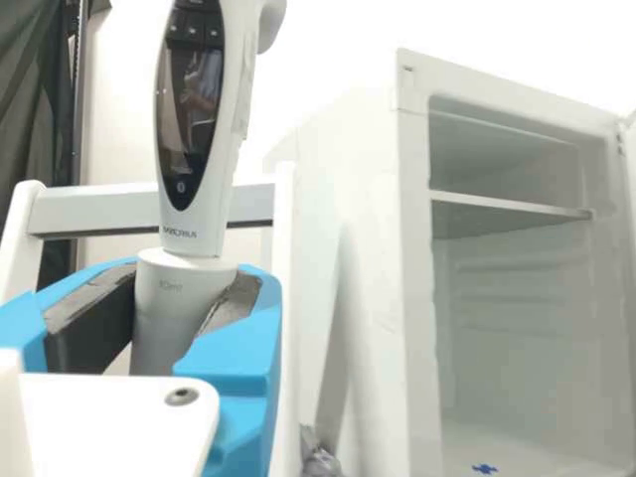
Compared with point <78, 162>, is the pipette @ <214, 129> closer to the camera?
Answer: Yes
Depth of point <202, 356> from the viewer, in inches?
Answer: 3.2 in
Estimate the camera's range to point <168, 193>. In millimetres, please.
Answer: 115 mm
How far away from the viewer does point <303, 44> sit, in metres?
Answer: 1.173 m
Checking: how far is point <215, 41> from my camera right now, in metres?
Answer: 0.105 m
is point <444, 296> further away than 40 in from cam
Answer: No
